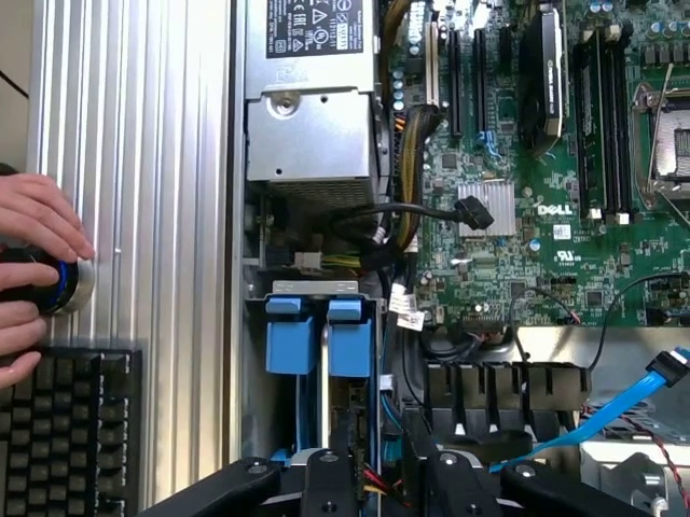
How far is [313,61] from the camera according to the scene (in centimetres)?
21.5

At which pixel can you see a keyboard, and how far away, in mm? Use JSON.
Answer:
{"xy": [66, 430], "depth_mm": 358}

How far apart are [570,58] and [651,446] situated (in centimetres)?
28.9

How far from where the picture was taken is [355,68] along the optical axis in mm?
213

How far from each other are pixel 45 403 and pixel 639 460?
43.3cm

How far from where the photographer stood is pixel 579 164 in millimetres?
338

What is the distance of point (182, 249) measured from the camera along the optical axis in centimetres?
39.8

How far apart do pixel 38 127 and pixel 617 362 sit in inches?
22.76

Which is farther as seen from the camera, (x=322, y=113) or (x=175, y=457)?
(x=175, y=457)

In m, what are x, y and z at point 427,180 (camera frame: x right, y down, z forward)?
(0.070, -0.069, 0.354)

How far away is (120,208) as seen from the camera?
407mm

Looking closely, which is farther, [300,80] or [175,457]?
[175,457]

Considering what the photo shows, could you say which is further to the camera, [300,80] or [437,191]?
[437,191]

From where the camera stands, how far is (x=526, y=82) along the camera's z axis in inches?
12.44

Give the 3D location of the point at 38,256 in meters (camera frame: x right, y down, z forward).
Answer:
(-0.262, -0.006, 0.359)

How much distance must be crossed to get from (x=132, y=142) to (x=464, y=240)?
0.328 meters

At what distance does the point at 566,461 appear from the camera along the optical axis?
0.252 m

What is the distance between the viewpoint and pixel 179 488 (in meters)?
0.380
